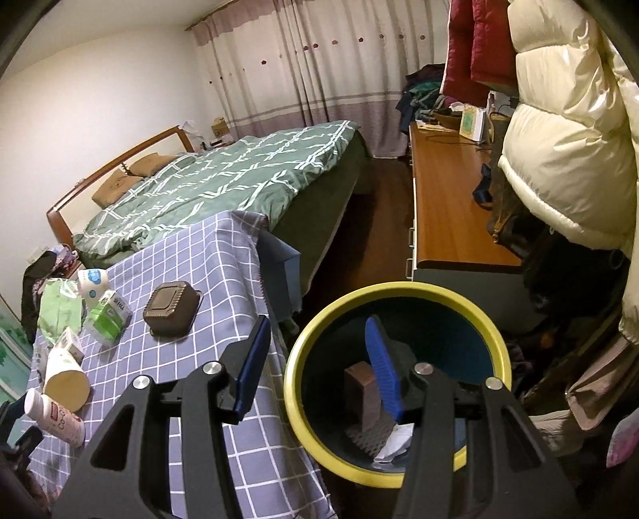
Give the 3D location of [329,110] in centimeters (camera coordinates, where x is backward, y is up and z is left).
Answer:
(-241.7, 171.4, -14.3)

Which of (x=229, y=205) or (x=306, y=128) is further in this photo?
(x=306, y=128)

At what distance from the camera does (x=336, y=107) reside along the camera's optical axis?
237.2 centimetres

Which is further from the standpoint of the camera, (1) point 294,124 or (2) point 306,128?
(1) point 294,124

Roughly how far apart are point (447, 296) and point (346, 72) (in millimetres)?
2765

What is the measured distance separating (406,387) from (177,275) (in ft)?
1.126

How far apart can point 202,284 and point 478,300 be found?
56.9 cm

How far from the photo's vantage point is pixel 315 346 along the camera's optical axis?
0.272 m

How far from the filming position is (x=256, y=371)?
88mm

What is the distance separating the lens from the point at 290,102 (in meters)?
2.470

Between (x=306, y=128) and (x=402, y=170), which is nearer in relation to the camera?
(x=306, y=128)

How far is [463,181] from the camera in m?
0.720

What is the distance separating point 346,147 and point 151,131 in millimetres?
2323

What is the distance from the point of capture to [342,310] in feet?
0.955

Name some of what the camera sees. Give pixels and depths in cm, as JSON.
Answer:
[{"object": "yellow-rimmed bin", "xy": [295, 383], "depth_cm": 22.3}, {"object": "brown block", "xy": [366, 395], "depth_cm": 31.6}, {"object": "bed", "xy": [224, 179], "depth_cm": 123.0}, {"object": "wooden desk", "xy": [451, 199], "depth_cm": 64.6}]

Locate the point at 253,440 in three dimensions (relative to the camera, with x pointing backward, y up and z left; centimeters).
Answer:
(-14.2, -13.4, 4.7)

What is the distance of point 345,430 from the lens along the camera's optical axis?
354 millimetres

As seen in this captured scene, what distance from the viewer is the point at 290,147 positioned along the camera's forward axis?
4.748 ft
